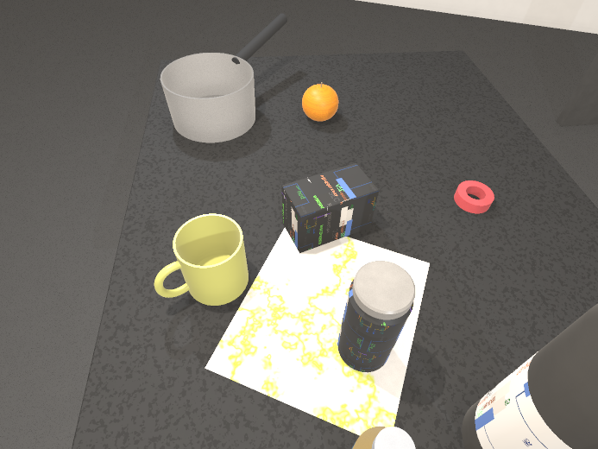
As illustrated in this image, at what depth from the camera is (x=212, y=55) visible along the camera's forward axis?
0.772 meters

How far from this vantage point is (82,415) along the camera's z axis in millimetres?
427

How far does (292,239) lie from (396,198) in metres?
0.199

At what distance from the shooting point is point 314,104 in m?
0.740

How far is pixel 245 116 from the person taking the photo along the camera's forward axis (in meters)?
0.733

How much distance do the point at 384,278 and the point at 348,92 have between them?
0.603 metres

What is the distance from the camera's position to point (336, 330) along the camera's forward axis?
49.3cm

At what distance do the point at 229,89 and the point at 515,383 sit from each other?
0.734 meters

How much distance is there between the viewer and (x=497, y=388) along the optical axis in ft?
1.199

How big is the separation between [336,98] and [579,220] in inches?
18.70

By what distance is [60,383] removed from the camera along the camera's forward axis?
3.903 ft

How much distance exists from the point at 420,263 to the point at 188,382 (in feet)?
1.144

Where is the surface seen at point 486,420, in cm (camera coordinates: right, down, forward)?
(17.8, 18.6, 36.5)

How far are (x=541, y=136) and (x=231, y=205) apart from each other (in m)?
2.050

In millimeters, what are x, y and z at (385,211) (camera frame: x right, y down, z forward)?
(142, -23, 630)

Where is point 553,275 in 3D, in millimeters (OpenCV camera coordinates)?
(370, 74, 553)

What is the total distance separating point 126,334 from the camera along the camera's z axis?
487mm

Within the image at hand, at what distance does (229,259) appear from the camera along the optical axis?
0.455m
